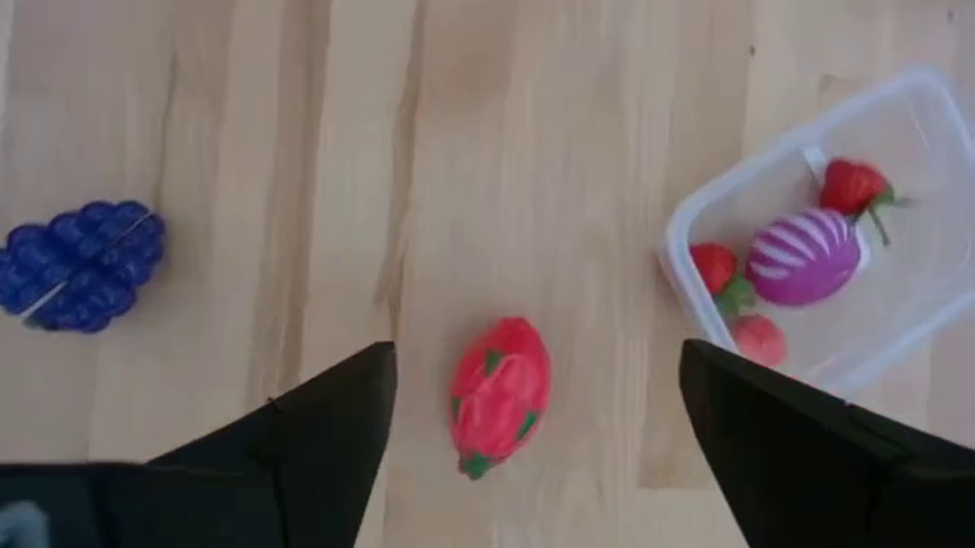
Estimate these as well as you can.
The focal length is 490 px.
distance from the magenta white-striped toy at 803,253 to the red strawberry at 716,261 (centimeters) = 4.1
